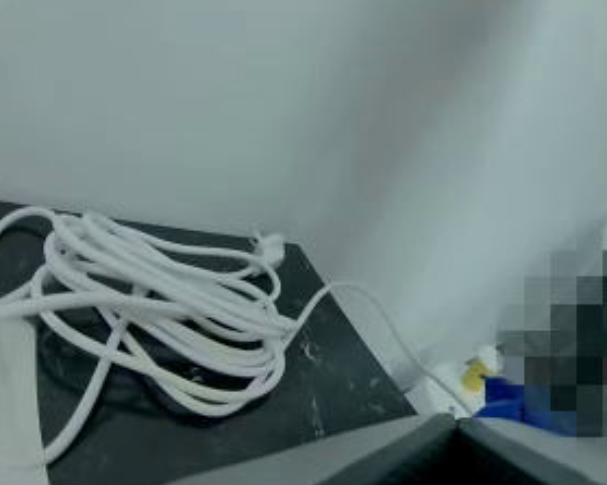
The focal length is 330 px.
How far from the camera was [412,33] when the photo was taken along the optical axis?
55.2 centimetres

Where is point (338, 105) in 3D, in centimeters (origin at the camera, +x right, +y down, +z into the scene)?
(5.2, -25.4, 60.5)

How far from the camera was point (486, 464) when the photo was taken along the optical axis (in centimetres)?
7.3

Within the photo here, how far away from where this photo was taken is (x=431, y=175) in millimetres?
808

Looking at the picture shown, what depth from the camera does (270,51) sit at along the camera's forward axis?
0.51 meters

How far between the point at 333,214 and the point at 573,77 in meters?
0.92

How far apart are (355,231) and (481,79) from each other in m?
0.49

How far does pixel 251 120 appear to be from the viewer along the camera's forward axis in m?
0.57

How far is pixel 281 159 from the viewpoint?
0.63 m

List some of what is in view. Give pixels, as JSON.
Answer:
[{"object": "coil", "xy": [151, 296]}]

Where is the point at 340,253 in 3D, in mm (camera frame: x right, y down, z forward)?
(90, 27, 843)

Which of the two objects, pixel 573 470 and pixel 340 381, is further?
pixel 340 381

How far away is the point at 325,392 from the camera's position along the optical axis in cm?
43.3

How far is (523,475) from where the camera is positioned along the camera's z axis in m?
0.06

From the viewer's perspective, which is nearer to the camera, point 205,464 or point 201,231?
point 205,464

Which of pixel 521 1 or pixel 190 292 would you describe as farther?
pixel 521 1

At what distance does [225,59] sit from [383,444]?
0.54 metres

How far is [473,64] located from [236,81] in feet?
1.69
